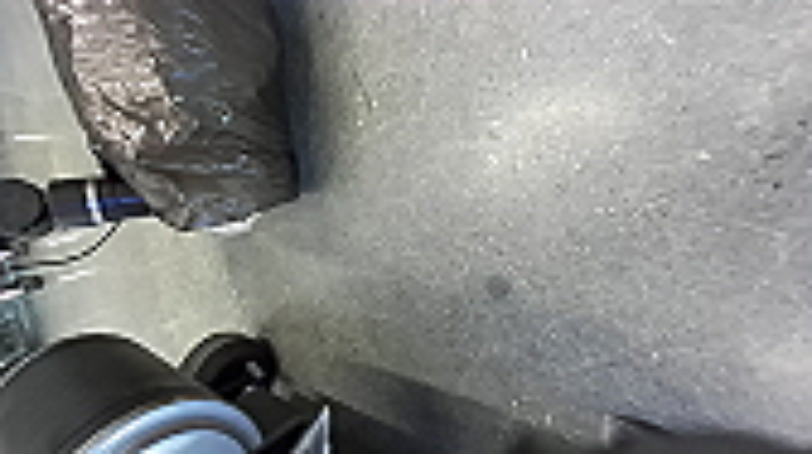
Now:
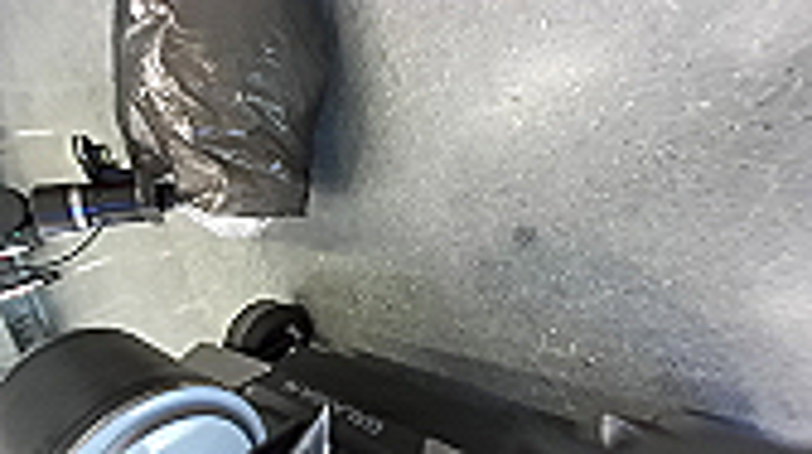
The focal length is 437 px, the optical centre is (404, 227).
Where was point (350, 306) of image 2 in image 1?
[316, 346]
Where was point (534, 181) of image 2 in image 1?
[509, 227]
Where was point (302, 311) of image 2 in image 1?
[267, 346]
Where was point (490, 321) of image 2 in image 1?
[458, 378]
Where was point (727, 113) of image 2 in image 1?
[729, 167]
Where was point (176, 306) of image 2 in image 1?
[147, 327]
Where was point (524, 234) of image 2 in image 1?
[498, 285]
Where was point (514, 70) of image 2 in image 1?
[492, 103]
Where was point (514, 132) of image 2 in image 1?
[490, 172]
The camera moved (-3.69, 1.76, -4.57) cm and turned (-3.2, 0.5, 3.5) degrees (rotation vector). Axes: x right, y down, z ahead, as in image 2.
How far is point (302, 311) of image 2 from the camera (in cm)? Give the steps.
Match in image 1: (267, 346)
Lens distortion: small
With the camera's turn undone = (267, 346) rotated by (3.2, -0.5, -3.5) degrees = (271, 329)
Disparity in x = 271 - 302 = -31 px
Pixels from centre = 271 - 404 = -133 px
Depth = (focal length × move right - pixels from centre × move ahead) / disparity = (437 × (-3.69) - (-133) × (-4.57)) / (-31) = (-1612.53 - 607.81) / (-31) = -2220.34 / (-31) = 71.6 cm
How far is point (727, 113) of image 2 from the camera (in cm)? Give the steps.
Match in image 1: (729, 167)
Lens distortion: small
With the camera's turn undone = (729, 167) rotated by (3.2, -0.5, -3.5) degrees = (721, 123)
Disparity in y = 123 - 113 = 10 px
Pixels from centre = 123 - 227 = -104 px
Depth = (focal length × move down - pixels from centre × move ahead) / disparity = (437 × 1.76 - (-104) × (-4.57)) / 10 = (769.12 - 475.28) / 10 = 293.84 / 10 = 29.4 cm
